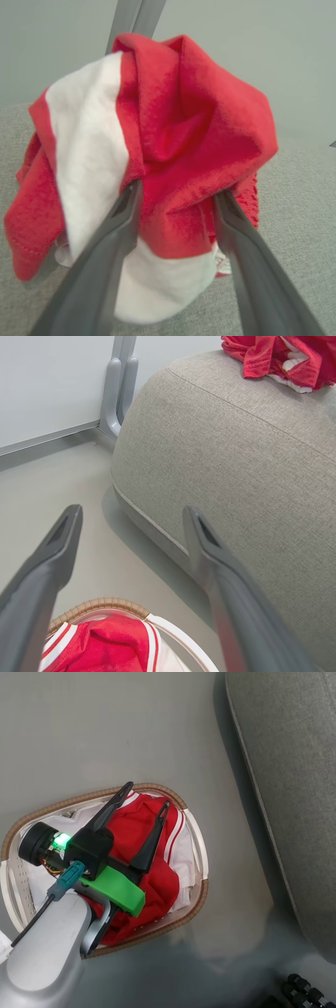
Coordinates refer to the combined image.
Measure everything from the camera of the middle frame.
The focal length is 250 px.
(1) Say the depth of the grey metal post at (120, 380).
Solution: Seen from the camera, the grey metal post at (120, 380) lies at a depth of 621 mm.
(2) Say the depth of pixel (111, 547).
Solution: Seen from the camera, pixel (111, 547) lies at a depth of 488 mm.
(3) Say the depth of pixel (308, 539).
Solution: Seen from the camera, pixel (308, 539) lies at a depth of 287 mm.
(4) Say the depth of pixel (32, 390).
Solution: Seen from the camera, pixel (32, 390) lies at a depth of 451 mm.
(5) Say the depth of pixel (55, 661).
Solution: Seen from the camera, pixel (55, 661) lies at a depth of 203 mm.
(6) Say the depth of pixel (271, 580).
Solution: Seen from the camera, pixel (271, 580) lies at a depth of 327 mm.
